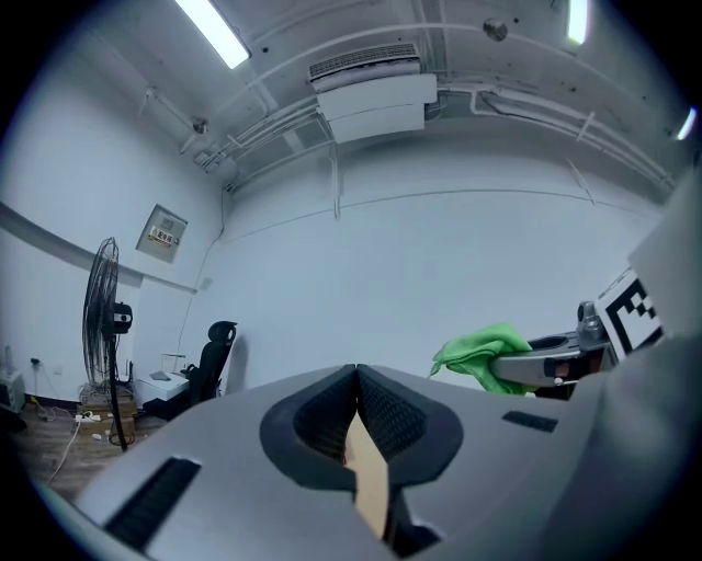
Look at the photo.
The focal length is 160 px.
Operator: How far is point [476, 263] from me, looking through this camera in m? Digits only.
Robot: 0.90
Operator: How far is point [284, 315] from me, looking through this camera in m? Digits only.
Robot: 1.20
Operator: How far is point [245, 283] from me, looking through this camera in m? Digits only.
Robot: 1.44
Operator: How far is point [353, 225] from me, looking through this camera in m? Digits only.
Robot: 1.26
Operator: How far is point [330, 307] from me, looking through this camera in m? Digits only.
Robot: 1.10
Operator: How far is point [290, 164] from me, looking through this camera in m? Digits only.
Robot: 1.82
